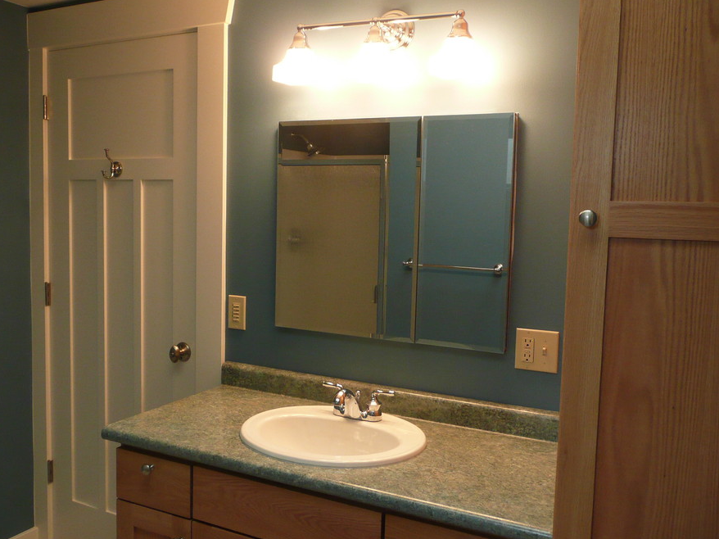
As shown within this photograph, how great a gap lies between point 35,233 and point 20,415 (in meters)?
0.75

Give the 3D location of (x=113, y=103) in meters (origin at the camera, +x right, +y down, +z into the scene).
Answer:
(-0.93, -0.63, 2.41)

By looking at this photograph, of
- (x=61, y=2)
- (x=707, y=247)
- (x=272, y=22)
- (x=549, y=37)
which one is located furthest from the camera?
(x=61, y=2)

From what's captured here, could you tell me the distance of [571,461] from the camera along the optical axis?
1.13m

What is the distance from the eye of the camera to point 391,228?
1.91 meters

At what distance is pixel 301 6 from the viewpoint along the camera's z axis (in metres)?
2.03

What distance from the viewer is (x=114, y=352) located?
248 cm

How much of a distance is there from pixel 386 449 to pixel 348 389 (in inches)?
9.0

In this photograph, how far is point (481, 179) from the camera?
1.78 meters

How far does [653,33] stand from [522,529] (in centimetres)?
92

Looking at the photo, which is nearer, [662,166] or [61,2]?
[662,166]

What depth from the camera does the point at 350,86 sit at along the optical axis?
197cm

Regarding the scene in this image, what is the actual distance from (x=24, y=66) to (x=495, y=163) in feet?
6.41

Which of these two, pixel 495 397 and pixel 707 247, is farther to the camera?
pixel 495 397

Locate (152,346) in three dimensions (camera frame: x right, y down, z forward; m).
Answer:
(-0.77, 0.29, 2.39)

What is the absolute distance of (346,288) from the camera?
6.59 feet

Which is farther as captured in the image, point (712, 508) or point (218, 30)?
point (218, 30)

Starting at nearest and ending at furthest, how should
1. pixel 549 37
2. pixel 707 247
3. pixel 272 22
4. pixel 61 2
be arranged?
1. pixel 707 247
2. pixel 549 37
3. pixel 272 22
4. pixel 61 2

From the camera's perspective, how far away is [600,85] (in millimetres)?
1069

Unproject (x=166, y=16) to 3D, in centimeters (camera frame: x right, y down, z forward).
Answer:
(-67, -88, 223)

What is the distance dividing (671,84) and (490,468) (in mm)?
943

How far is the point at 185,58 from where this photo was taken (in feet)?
7.31

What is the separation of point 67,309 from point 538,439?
188 cm
